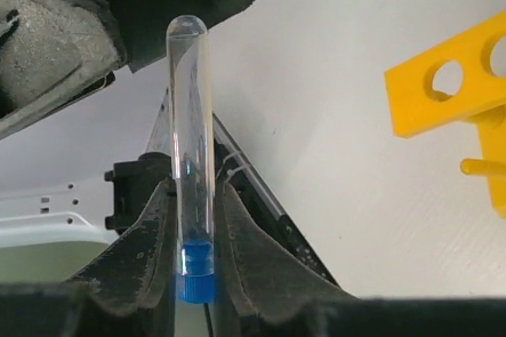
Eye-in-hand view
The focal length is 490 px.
depth reading for the tube at (190, 83) ... 5.4in
physical length of the tube at (190, 83) ... 3.0in
the tube at (190, 83) real width ... 0.4in
